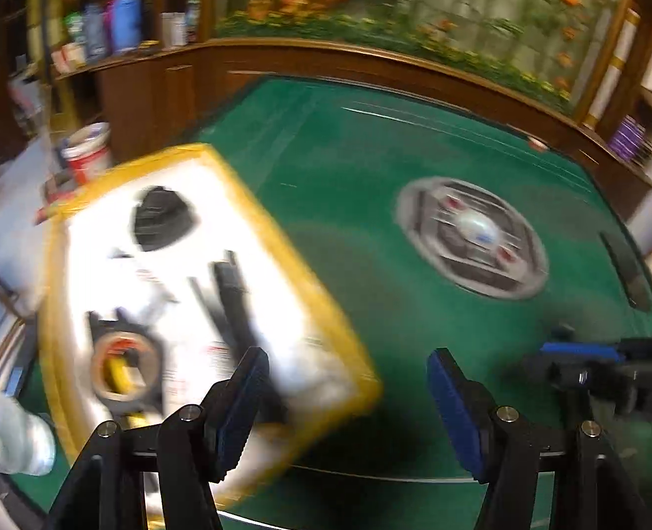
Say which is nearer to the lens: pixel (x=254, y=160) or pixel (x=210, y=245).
pixel (x=210, y=245)
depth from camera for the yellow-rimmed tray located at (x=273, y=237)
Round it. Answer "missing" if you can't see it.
8 inches
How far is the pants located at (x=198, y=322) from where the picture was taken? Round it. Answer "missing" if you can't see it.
missing
